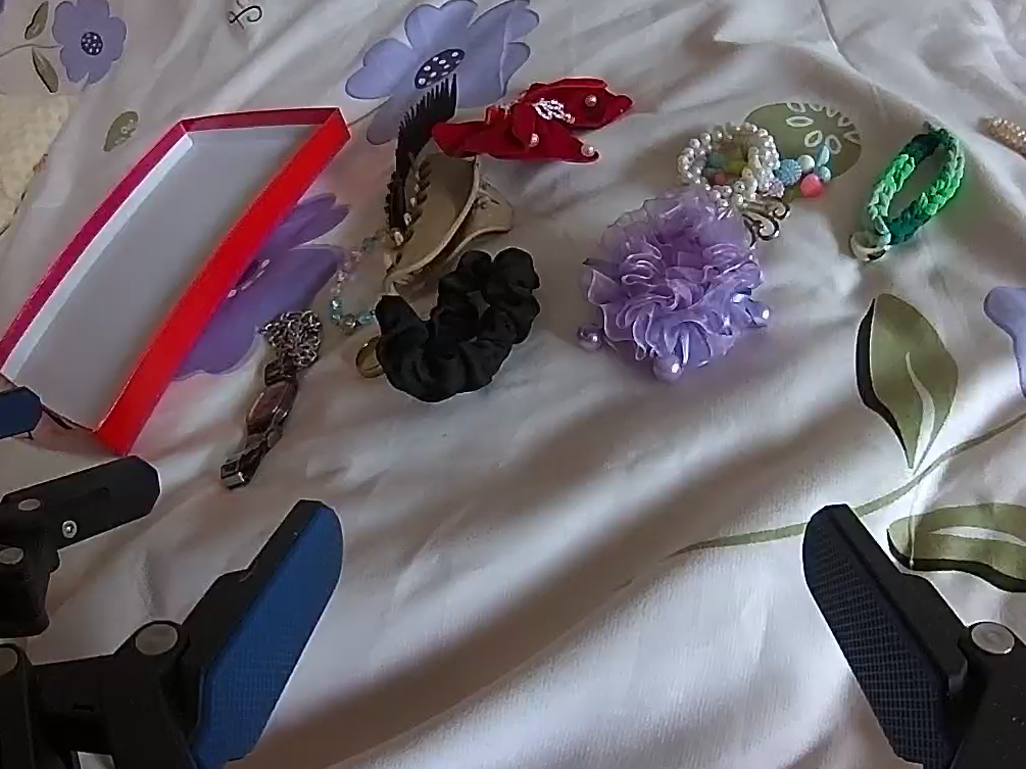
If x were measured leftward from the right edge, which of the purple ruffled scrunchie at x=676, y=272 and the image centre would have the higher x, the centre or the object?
the centre
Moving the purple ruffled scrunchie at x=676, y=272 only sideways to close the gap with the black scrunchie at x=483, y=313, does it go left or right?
left
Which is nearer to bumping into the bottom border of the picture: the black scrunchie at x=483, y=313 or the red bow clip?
the black scrunchie
